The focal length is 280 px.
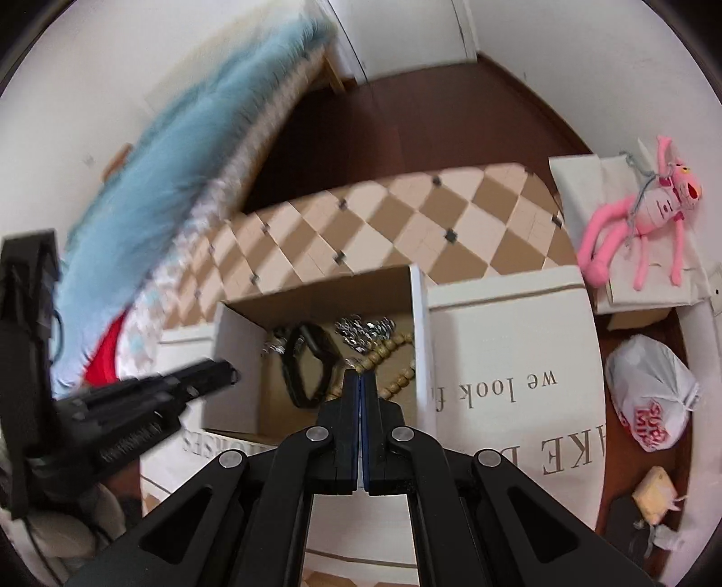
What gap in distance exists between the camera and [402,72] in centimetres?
148.9

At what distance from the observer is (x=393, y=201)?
310mm

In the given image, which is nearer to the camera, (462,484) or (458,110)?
(462,484)

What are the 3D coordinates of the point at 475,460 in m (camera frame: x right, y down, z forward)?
(0.033, 0.043, 0.064)

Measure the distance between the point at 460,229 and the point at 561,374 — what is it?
0.170 meters

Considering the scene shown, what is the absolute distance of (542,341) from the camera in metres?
0.192

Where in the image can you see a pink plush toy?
[641, 212]

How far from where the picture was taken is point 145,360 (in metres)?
0.364

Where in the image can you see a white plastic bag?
[650, 402]

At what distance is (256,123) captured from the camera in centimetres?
66.5

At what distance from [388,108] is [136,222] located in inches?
56.01

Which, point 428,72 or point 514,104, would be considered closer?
point 514,104

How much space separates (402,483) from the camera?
0.214 feet

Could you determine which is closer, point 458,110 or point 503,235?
point 503,235

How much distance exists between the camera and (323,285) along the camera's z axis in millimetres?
210

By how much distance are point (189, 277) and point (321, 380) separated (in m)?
0.332

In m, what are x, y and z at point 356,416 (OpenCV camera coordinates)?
(-0.001, 0.038, 0.092)

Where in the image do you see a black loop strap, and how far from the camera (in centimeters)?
[307,375], 25.4 centimeters

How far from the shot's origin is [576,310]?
18.8 centimetres

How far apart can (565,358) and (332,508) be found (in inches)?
9.15
